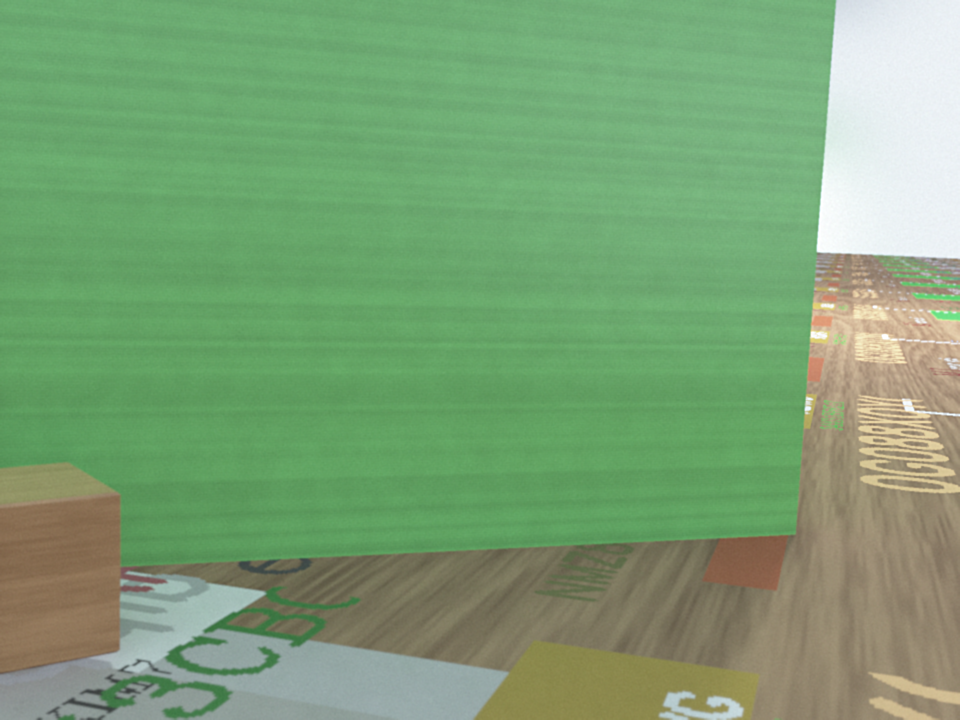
How far is the spot at (107,423) from me, looking through this camera? Round it.
Answer: 25 cm
Distance between the spot at (452,61) and the spot at (490,325) please
Round it.
Answer: 6 cm
What's the as-the-crow-flies distance from the spot at (107,423) to the spot at (550,374)? Round it.
Answer: 10 cm
How far off is the spot at (142,285) from the spot at (633,521)? Round it.
Answer: 13 cm
Work out how far the spot at (550,374) is from the camera's viewpoint. Round it.
Answer: 28 cm
The spot at (142,285) and the spot at (633,521): which is further from the camera?
Answer: The spot at (633,521)
